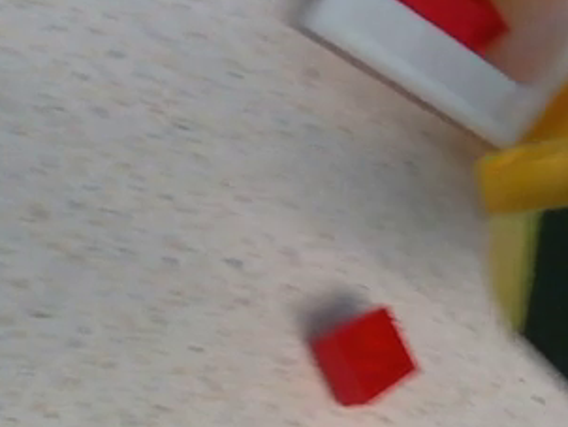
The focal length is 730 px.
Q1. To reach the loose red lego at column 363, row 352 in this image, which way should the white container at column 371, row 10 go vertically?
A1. Down

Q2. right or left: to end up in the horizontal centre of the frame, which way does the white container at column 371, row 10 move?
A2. Left

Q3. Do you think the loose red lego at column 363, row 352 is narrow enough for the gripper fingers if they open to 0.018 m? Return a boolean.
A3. False

